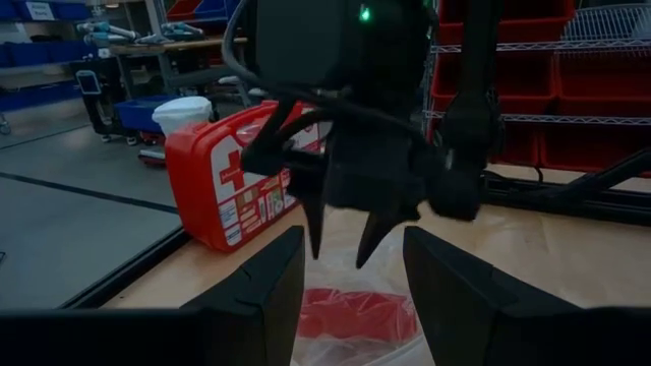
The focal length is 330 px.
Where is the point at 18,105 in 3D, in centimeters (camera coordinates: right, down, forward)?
(-368.5, -96.0, 388.8)

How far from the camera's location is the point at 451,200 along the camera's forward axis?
0.24 metres

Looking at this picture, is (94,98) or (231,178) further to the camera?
(94,98)

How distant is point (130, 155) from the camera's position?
3.38 m

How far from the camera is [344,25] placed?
148 mm

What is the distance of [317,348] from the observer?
12.17 inches

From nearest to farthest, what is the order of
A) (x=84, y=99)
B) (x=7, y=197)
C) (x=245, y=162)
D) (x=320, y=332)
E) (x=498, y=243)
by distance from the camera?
1. (x=245, y=162)
2. (x=320, y=332)
3. (x=498, y=243)
4. (x=7, y=197)
5. (x=84, y=99)

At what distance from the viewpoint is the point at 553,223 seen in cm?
47.3

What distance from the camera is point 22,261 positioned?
1822 millimetres

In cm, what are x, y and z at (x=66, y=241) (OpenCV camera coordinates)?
(-159.7, 34.1, 199.1)

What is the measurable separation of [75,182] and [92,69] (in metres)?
1.35

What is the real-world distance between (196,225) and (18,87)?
199.57 inches

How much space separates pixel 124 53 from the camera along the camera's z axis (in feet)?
10.73

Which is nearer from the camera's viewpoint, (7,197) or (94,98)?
(7,197)

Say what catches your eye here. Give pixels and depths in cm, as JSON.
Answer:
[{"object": "bandage", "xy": [351, 310], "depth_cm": 30.3}]

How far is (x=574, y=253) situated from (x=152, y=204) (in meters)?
2.50

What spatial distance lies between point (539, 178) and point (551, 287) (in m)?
0.26

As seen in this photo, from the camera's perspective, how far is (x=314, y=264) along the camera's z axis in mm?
423
